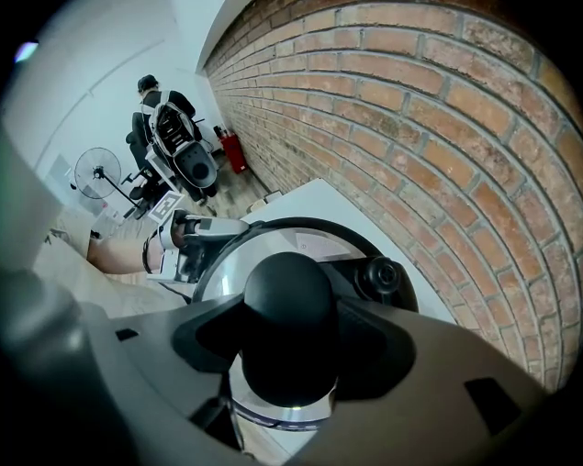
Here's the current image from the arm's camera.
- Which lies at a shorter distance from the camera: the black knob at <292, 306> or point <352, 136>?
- the black knob at <292, 306>
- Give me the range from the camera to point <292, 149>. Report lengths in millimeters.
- 598 mm
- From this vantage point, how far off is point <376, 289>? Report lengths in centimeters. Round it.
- 11 cm
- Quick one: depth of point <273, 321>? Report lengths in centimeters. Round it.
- 8 cm
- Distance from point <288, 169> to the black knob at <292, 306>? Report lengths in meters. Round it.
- 0.79 m
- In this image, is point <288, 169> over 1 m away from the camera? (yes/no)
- no
